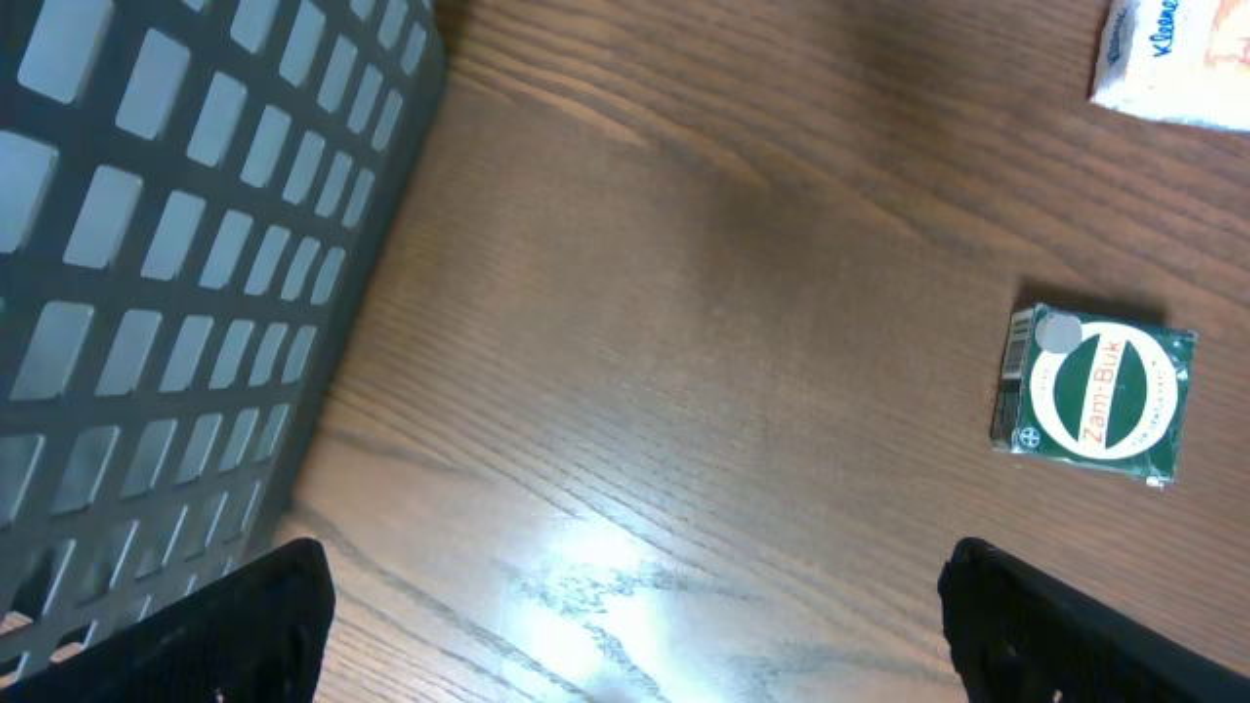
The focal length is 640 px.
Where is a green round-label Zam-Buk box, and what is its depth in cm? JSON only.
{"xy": [1096, 370], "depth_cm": 25.7}
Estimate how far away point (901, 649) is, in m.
0.284
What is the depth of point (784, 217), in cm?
30.0
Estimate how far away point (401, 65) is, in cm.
26.8
